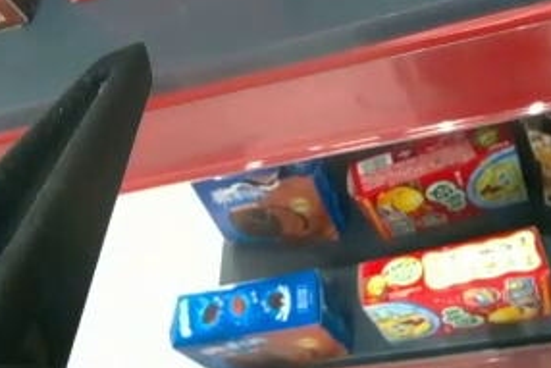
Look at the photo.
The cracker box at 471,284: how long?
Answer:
14.5cm
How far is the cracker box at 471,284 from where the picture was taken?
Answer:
48.0cm
